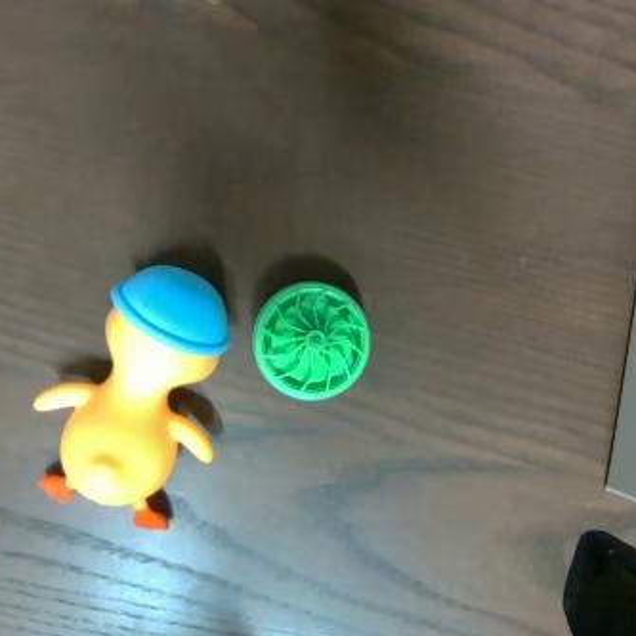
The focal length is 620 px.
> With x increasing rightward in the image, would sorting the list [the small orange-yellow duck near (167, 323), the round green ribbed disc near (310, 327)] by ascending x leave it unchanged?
yes
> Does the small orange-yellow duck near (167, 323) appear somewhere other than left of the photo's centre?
no
